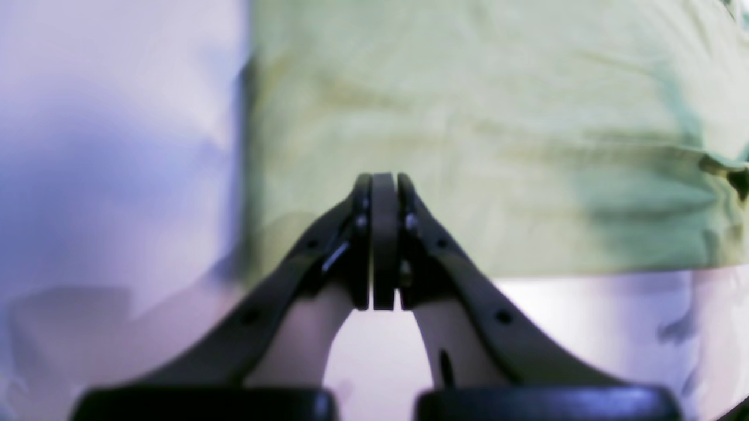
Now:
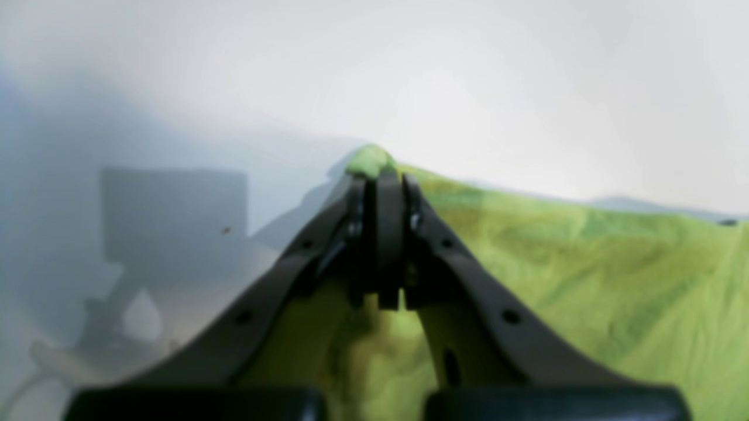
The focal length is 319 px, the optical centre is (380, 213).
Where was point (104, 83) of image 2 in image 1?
out of view
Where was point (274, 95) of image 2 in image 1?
out of view
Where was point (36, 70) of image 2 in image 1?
out of view
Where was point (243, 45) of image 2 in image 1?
out of view
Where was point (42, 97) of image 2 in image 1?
out of view
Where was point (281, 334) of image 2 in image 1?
on the gripper
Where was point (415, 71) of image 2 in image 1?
out of view
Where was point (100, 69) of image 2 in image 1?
out of view
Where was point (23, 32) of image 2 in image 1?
out of view
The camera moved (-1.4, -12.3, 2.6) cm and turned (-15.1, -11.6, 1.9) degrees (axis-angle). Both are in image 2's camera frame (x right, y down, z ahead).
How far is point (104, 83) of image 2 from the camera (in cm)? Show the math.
Same point in image 1: out of view, so can't triangulate
Estimated depth ≈ 10.4 cm
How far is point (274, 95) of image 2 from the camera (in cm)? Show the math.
Same point in image 1: out of view, so can't triangulate
Estimated depth ≈ 11.3 cm
